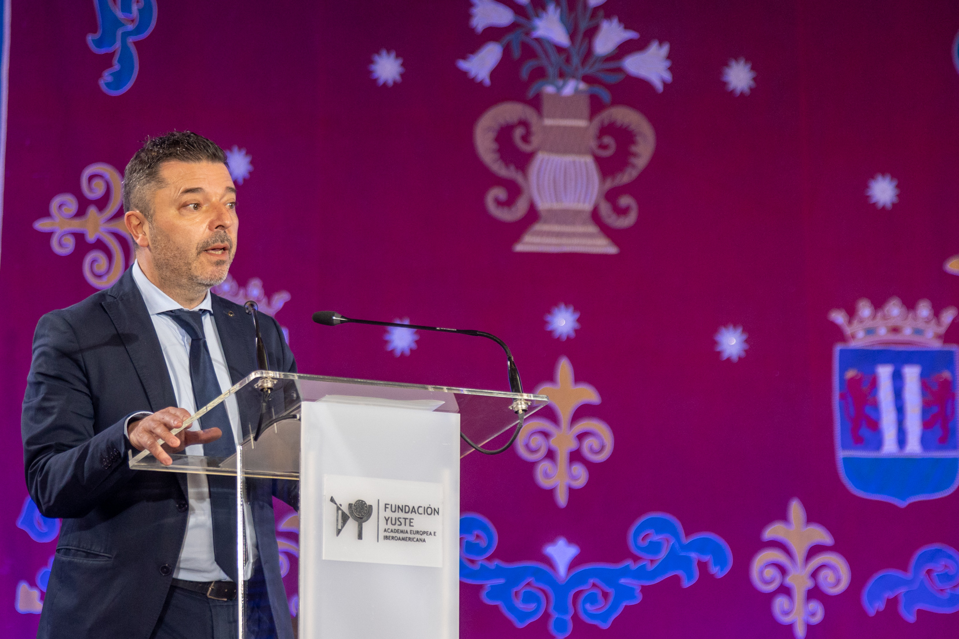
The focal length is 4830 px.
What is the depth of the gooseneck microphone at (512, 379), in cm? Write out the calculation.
Edge pixels: (319, 311), (499, 454)
True size across the view ≈ 35.3 cm
Size in pixels = sqrt((499 - 319)^2 + (454 - 311)^2) = 230 px
Depth = focal length * true size / size in pixels = 4830 * 35.3 / 230 = 741.3 cm
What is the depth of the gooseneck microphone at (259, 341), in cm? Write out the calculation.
Edge pixels: (249, 299), (265, 370)
True size across the view ≈ 11.1 cm
Size in pixels = sqrt((265 - 249)^2 + (370 - 299)^2) = 73 px
Depth = focal length * true size / size in pixels = 4830 * 11.1 / 73 = 734.4 cm
